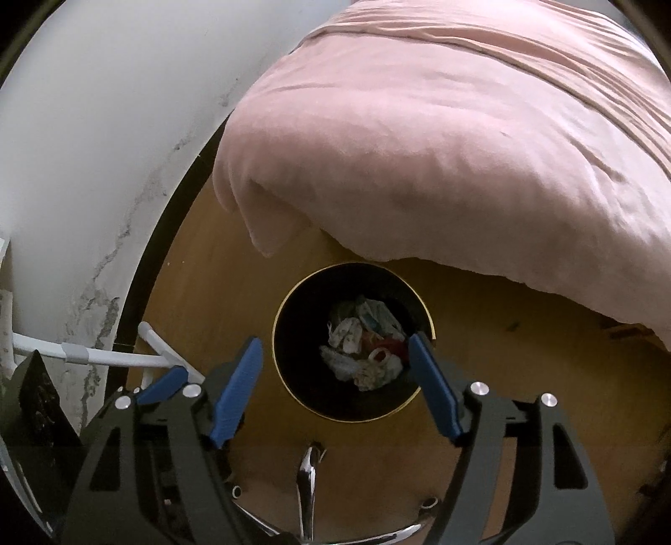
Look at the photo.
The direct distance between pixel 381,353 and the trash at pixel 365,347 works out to 4 cm.
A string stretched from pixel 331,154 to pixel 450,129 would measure 12 cm.
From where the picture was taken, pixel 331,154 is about 23 cm away.
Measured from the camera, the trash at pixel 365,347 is 51 cm away.
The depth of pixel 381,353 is 50 cm.
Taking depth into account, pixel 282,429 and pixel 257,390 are 12 cm apart.
